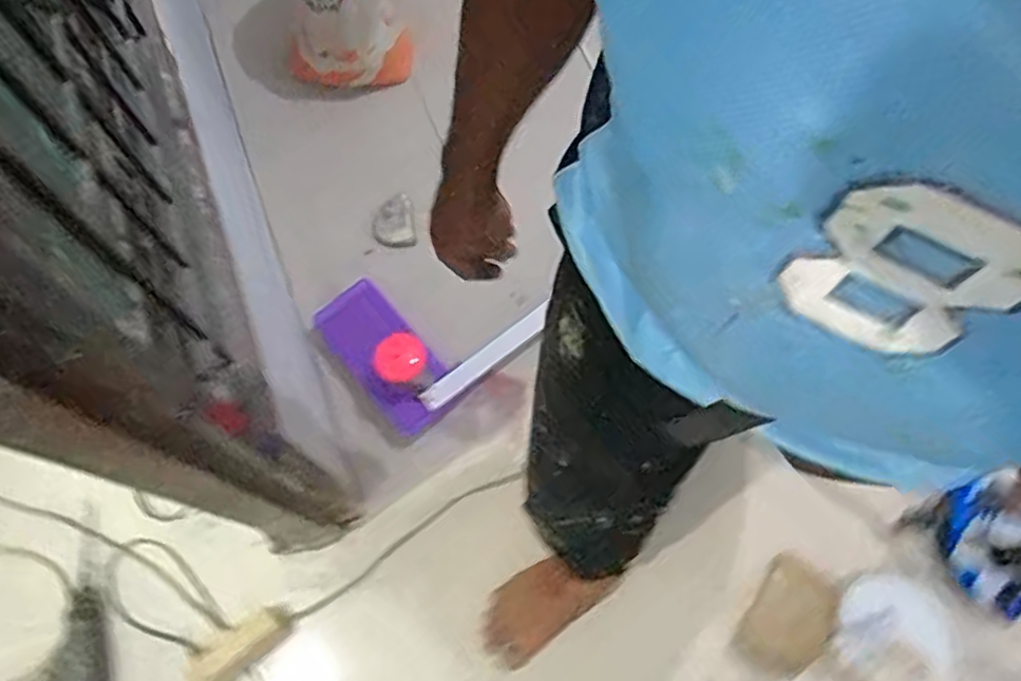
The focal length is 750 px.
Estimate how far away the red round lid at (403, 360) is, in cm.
120.3
